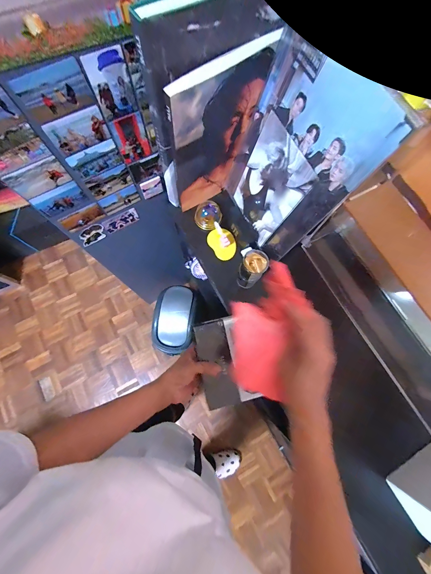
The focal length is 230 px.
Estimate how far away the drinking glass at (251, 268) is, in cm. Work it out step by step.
Edge pixels: (258, 249), (248, 288)
Real size: about 8.8 cm
Size in the image = sqrt((258 - 248)^2 + (288 - 249)^2) = 40 px
Distance from the camera = focal length * real size / size in the image = 230 * 8.8 / 40 = 50.6 cm
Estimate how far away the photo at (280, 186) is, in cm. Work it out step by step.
Edge pixels: (272, 110), (260, 245)
Real size: about 27.5 cm
Size in the image = sqrt((272 - 260)^2 + (245 - 110)^2) = 136 px
Distance from the camera = focal length * real size / size in the image = 230 * 27.5 / 136 = 46.5 cm
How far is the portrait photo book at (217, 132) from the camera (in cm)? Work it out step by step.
Edge pixels: (245, 43), (187, 210)
Real size: about 35.1 cm
Size in the image = sqrt((245 - 187)^2 + (210 - 43)^2) = 177 px
Distance from the camera = focal length * real size / size in the image = 230 * 35.1 / 177 = 45.6 cm
